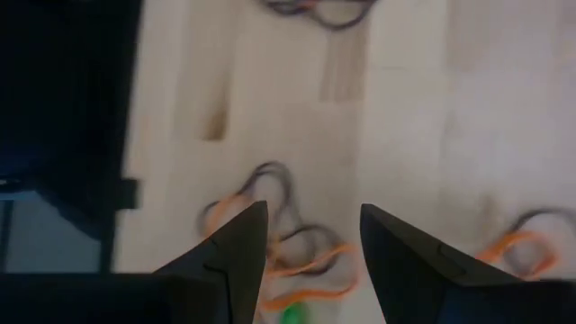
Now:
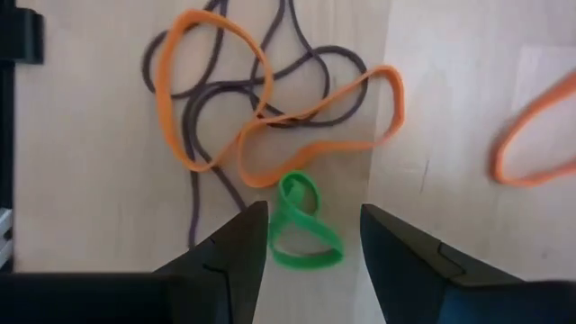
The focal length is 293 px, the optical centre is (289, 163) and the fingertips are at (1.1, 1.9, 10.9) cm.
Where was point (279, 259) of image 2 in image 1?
out of view
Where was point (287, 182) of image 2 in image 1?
[287, 312]
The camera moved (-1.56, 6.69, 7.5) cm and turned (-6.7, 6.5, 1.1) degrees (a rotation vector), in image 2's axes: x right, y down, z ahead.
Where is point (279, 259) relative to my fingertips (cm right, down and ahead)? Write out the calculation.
In image 1: out of view, so can't triangulate
Estimated depth ≈ 12.5 cm
Right of the camera = (x − centre x) × depth / focal length = (279 − 289) × 12.5 / 293 = -0.4 cm
Down from the camera = (y − centre y) × depth / focal length = (259 − 163) × 12.5 / 293 = 4.1 cm
Offset = (right, down, depth) − fingertips = (-0.4, 4.1, 12.5) − (1.1, 1.9, 10.9) = (-1.5, 2.2, 1.6) cm
Is that point where the fingertips would close? no
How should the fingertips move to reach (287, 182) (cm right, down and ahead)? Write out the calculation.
In image 1: (287, 312)
Lens distortion: small
With the camera's turn undone = (287, 312) rotated by (6.7, -6.5, -1.1) degrees = (257, 272)
Parallax in y = 272 − 182 = 90 px
Pixels from centre = 272 − 163 = 109 px
Depth = (focal length × move down − pixels from centre × move ahead) / parallax = (293 × 6.69 − 109 × 7.5) / 90 = (1960.17 − 817.5) / 90 = 1142.67 / 90 = 12.7 cm
Right of the camera = (x − centre x) × depth / focal length = (287 − 289) × 12.7 / 293 = -0.1 cm
Down from the camera = (y − centre y) × depth / focal length = (182 − 163) × 12.7 / 293 = 0.8 cm
Offset = (right, down, depth) − fingertips = (-0.1, 0.8, 12.7) − (1.1, 1.9, 10.9) = (-1.2, -1.1, 1.8) cm
Is that point where the fingertips would close? no
